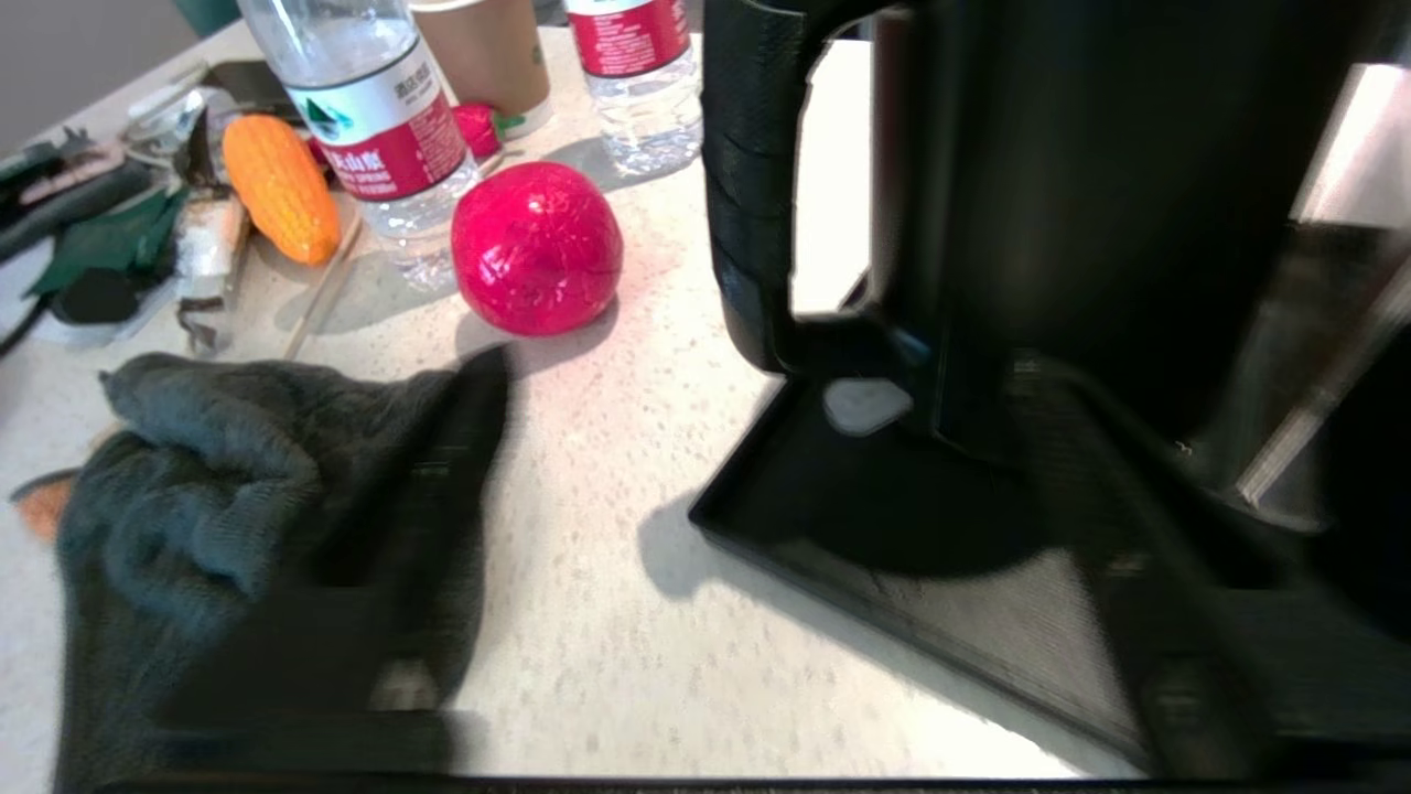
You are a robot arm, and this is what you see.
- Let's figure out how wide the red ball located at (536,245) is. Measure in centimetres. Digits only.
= 7.7
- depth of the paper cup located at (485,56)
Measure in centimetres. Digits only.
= 46.9
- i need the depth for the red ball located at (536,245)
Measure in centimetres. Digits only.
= 31.7
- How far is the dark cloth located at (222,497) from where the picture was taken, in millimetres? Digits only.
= 296
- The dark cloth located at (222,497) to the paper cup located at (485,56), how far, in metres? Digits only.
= 0.322
